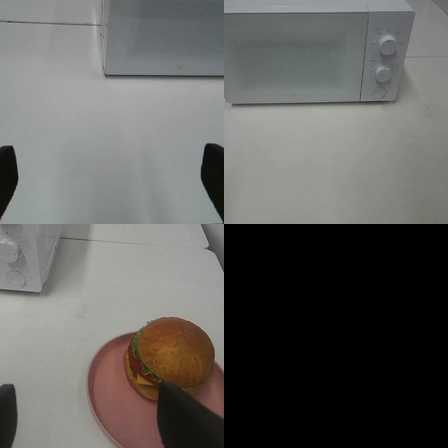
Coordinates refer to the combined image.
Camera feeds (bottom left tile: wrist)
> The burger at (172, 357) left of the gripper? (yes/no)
No.
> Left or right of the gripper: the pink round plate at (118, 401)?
Right.
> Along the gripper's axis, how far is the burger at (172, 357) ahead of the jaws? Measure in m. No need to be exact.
Roughly 0.19 meters.
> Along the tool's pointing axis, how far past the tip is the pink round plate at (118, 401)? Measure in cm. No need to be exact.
Roughly 22 centimeters.
